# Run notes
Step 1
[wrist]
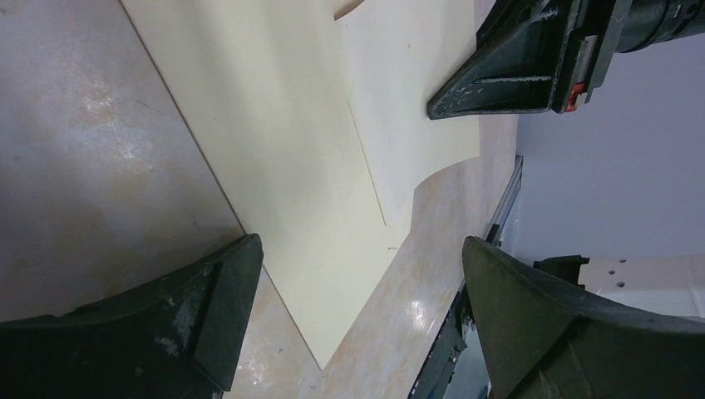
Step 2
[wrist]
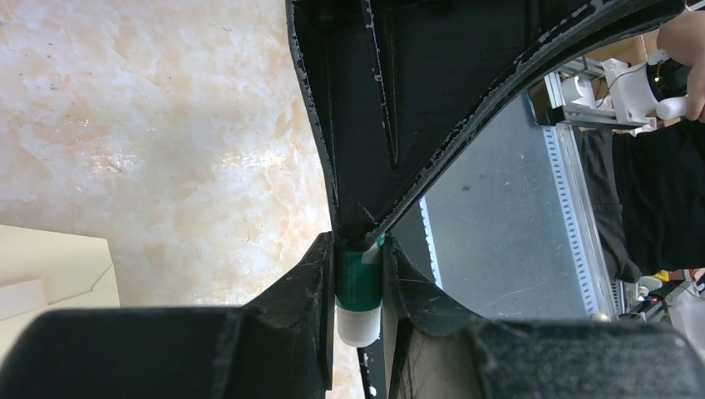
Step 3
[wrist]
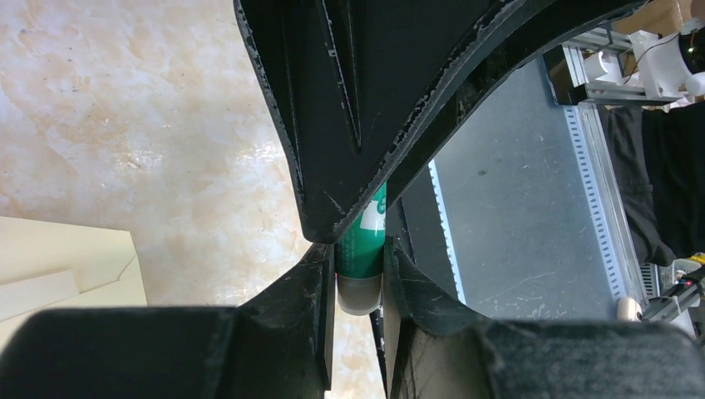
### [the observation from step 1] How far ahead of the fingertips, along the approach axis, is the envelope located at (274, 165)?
approximately 1.2 in

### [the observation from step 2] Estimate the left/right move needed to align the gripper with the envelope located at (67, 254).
left: 8.0 in

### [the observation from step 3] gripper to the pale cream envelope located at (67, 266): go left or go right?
left

